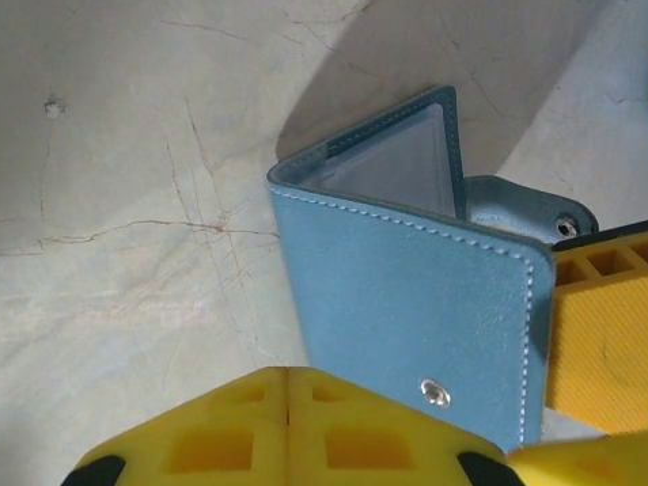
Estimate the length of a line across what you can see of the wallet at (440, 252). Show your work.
Physical span ~ 7.6 cm
Edges: (268, 177), (550, 301)
Span in pixels = sqrt((550 - 268)**2 + (301 - 177)**2) = 308 px
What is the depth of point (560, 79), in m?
0.238
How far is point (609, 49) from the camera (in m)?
0.259
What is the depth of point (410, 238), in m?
0.118
